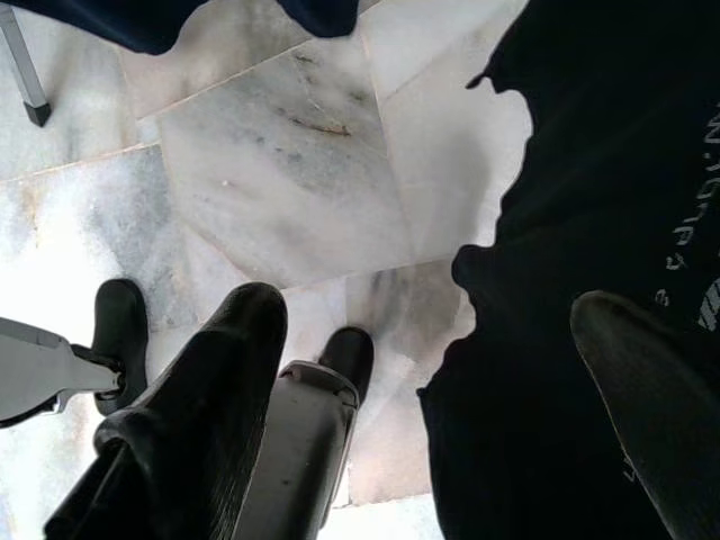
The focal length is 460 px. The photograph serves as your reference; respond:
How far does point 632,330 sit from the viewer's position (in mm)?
81

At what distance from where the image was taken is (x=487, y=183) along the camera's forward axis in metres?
0.615

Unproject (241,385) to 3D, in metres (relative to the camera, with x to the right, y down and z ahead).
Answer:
(-0.018, 0.019, 0.070)

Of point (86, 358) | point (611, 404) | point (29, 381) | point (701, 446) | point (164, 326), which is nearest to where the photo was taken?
point (701, 446)

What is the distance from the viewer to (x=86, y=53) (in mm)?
653

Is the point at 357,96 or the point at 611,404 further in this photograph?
the point at 357,96

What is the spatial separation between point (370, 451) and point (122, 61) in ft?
2.160

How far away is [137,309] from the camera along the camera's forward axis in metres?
0.638

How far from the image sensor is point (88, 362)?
0.547 m

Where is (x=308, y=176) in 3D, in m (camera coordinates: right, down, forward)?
(-0.071, -0.123, 0.633)

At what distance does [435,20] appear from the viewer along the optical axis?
0.623 m

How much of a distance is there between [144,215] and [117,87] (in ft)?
0.622

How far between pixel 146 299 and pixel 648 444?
67.3 centimetres

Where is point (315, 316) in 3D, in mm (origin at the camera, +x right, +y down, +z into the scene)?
(-61, 73, 632)

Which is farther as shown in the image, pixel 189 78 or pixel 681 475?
pixel 189 78

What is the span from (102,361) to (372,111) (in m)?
0.490

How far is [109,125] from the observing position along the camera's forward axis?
2.139 feet

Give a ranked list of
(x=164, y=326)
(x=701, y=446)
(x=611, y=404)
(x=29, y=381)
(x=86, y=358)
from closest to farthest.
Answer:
(x=701, y=446), (x=611, y=404), (x=29, y=381), (x=86, y=358), (x=164, y=326)

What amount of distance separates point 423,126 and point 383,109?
0.200ft

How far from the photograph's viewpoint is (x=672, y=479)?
2.95 inches

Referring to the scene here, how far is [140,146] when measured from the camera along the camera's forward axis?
649mm

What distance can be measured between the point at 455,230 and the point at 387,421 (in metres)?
0.279

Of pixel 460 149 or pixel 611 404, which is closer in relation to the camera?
pixel 611 404
